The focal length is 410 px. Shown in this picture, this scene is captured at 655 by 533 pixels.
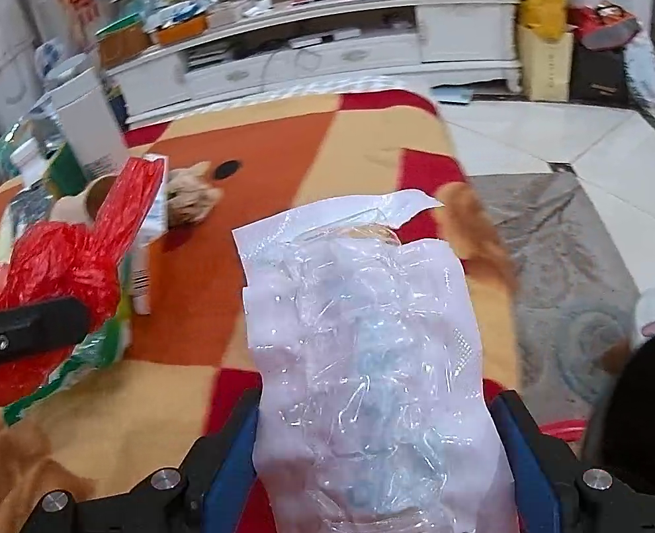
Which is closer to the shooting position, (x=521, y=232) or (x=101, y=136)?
(x=101, y=136)

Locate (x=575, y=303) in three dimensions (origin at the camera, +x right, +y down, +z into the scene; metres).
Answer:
(0.513, 0.072, 0.735)

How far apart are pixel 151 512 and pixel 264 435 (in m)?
0.035

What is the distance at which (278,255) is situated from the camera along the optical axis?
0.109 metres

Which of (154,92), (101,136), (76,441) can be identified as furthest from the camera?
(154,92)

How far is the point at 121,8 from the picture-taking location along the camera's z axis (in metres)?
1.647

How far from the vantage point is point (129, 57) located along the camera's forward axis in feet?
5.218

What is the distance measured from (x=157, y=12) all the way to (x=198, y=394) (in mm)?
2090

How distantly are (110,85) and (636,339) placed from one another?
2358 millimetres

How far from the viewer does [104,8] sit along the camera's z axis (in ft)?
5.427

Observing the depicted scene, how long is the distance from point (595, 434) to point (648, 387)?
0.055 meters

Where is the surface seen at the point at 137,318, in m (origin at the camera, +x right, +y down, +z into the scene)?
(-0.132, 0.034, 0.260)

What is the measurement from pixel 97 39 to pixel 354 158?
77.69 inches

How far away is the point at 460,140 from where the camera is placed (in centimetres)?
128.5

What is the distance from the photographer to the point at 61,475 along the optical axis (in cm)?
18.2

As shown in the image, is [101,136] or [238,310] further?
[101,136]

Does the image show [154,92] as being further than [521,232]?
Yes

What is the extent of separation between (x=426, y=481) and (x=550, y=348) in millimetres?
733

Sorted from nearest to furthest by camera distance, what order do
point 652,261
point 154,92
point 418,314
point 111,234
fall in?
point 418,314 < point 111,234 < point 652,261 < point 154,92

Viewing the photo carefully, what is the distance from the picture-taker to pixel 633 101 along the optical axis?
132.3 cm

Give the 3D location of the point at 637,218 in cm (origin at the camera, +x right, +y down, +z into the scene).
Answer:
(83.3, -14.7, 87.2)

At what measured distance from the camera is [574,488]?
59mm

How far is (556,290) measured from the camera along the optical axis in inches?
30.31
